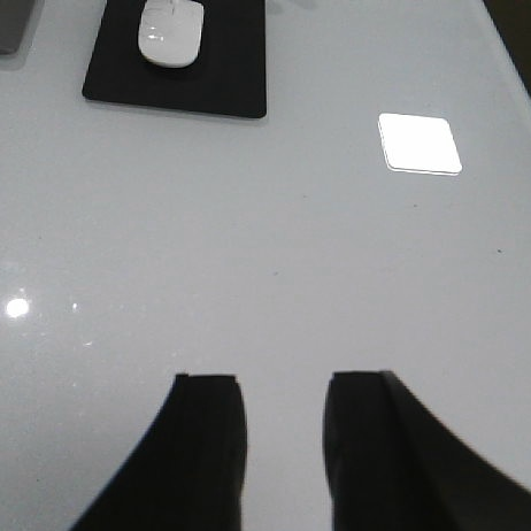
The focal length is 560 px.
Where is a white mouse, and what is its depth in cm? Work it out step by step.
Pixel: (169, 33)
Opposite edges: (139, 33), (200, 33)
Span in pixels = 200 - 139 = 61 px
Physical span ≈ 5.7 cm
Distance = focal length × physical span / span in pixels = 560 × 5.7 / 61 = 52.3 cm
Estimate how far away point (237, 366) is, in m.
0.375
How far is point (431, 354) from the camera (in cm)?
40.3
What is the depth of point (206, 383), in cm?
10.5
